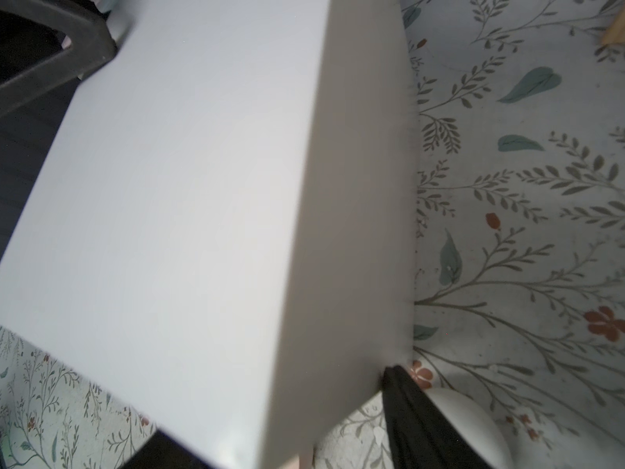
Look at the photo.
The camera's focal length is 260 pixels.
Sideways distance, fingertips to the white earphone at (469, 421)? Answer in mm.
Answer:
Something like 76 millimetres right.
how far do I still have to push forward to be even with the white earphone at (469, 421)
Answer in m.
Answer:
Roughly 0.012 metres ahead of the tips.
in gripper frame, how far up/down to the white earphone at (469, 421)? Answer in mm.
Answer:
It's 45 millimetres down in the gripper's frame.
